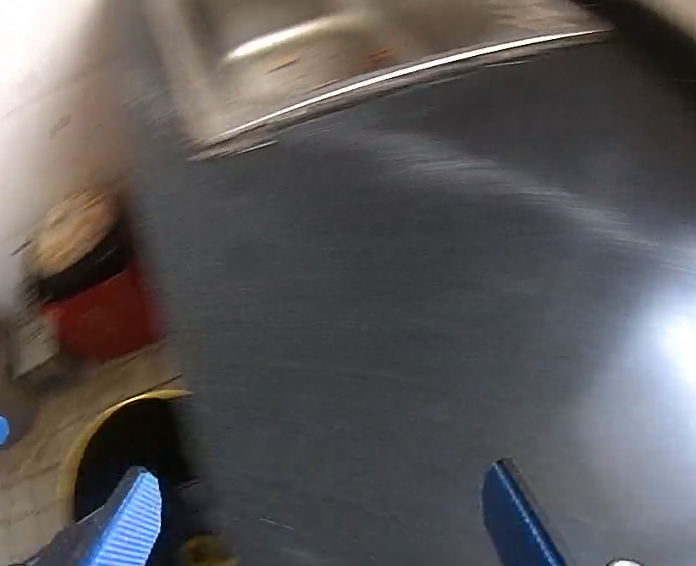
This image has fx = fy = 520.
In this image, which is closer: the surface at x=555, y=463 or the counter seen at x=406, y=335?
the surface at x=555, y=463
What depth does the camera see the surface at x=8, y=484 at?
104 cm
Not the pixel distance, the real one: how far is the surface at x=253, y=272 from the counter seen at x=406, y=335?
11 cm
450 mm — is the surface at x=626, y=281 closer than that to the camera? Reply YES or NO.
YES
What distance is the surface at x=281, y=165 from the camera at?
38 cm
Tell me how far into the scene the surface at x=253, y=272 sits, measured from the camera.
32 cm
